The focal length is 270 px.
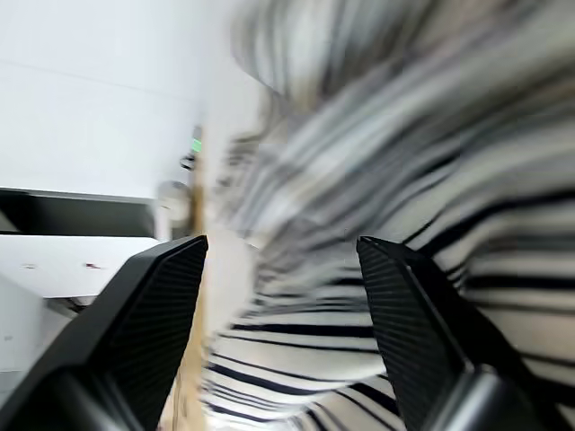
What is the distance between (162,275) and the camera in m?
0.069

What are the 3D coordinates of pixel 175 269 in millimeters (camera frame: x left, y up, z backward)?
(31, -11, -77)

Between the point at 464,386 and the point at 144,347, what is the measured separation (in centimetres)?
6.8

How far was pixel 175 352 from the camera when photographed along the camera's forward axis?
0.251 ft

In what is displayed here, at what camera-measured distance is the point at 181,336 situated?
3.19 inches

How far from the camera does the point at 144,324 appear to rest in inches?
2.50

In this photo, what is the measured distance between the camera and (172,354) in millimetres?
75

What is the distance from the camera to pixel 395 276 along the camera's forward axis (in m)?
0.072

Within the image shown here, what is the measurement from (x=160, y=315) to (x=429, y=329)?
0.064m

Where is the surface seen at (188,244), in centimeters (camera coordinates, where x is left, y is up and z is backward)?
(3.2, -0.5, -8.7)

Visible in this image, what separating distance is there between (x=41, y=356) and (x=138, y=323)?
1.7cm

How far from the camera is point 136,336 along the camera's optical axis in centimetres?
6.1

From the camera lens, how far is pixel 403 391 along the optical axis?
0.227 ft

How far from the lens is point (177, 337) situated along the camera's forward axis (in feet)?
0.257

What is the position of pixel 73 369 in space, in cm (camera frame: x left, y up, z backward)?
(3.8, -2.5, -4.7)
